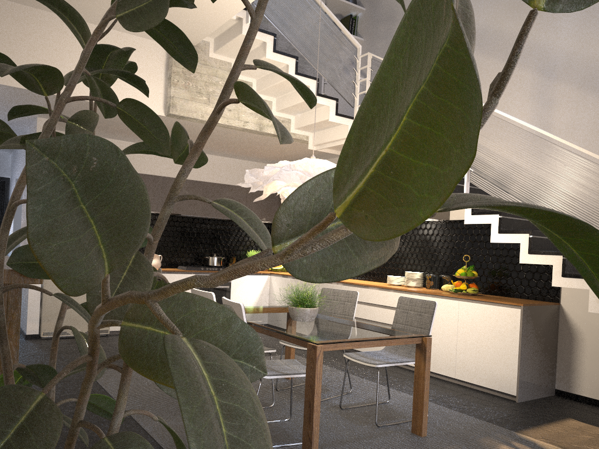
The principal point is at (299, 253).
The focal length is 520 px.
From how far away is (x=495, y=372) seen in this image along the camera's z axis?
484 centimetres

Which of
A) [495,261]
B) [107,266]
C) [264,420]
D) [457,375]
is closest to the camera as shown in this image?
[264,420]

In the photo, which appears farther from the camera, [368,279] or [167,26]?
[368,279]

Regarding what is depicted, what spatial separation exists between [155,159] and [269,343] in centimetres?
329

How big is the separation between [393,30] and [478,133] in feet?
24.6

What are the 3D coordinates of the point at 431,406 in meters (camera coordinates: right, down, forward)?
(1.12, 1.29, 4.38)

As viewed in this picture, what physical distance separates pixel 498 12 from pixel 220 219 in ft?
16.0

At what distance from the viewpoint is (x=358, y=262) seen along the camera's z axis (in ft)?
1.73

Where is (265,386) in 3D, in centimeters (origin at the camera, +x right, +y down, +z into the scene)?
(-31, 122, 471)

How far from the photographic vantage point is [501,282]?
5498mm

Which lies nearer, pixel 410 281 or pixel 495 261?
pixel 495 261

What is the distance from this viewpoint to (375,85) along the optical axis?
1.25ft

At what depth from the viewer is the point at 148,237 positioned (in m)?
0.80

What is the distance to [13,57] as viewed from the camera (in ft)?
16.7

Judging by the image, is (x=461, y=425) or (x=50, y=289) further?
(x=50, y=289)

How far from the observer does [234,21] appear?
18.3ft

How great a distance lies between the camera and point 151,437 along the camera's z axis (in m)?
3.35

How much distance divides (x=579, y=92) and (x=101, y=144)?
5.52 metres

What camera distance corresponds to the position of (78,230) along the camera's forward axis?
408mm

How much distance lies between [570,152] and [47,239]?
14.3 feet

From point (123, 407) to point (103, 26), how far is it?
748 millimetres

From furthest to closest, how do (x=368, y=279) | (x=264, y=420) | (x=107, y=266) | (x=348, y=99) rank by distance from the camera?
(x=368, y=279)
(x=348, y=99)
(x=107, y=266)
(x=264, y=420)

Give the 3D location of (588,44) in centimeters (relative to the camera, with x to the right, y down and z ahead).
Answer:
(271, -196, 486)
